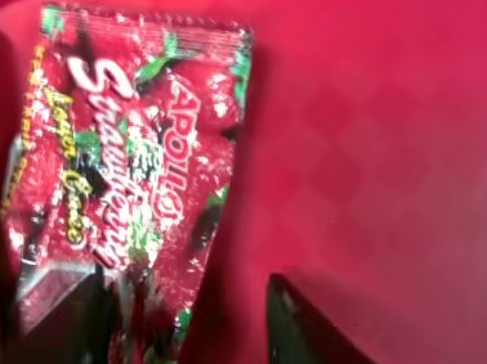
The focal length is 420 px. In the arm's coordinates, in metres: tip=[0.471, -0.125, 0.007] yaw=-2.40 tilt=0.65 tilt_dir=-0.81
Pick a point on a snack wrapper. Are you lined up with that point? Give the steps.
Snack wrapper: pixel (121, 157)
Spot straight below the gripper: (186, 292)
Gap right in the picture ~ -0.017 m
Gap up in the picture ~ 0.033 m
Picture right, in the arm's axes = (cos(yaw), sin(yaw)) = (cos(-2.40), sin(-2.40)) = (-0.737, -0.675)
Picture up, in the arm's axes = (-sin(yaw), cos(yaw)) = (0.675, -0.737)
Move = gap right * picture right + gap up * picture up = -0.017 * (-0.737, -0.675) + 0.033 * (0.675, -0.737) = (0.035, -0.013) m
Goal = tip + move = (0.471, -0.125) + (0.035, -0.013) = (0.506, -0.138) m
Distance to move = sqrt(0.035**2 + (-0.013)**2) = 0.037 m
Lined up (within 0.02 m)? 0.037 >= 0.02, so no
